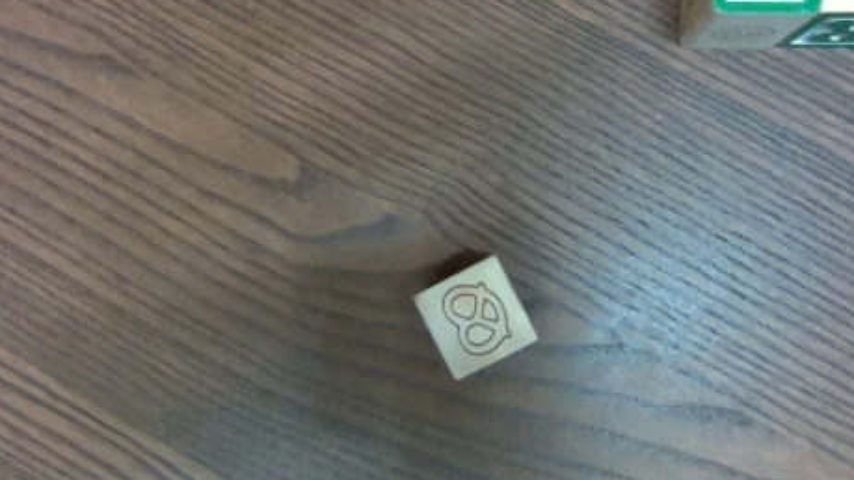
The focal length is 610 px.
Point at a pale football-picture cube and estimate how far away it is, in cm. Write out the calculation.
Location: (473, 313)
Edge pixels: (453, 275), (497, 359)
Size in pixels = sqrt((497 - 453)**2 + (359 - 275)**2) = 95 px
Real size ~ 3.0 cm
Distance from the camera = focal length * real size / size in pixels = 610 * 3.0 / 95 = 19.3 cm
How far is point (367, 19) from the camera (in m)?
0.213
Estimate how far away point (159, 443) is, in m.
0.237
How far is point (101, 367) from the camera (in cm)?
23.6
